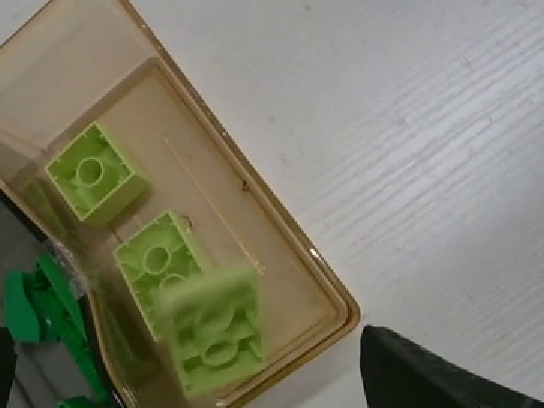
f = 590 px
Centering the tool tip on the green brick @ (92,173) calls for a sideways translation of 4.3 centimeters to the left.
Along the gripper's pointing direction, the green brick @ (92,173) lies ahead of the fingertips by 11.5 centimeters.
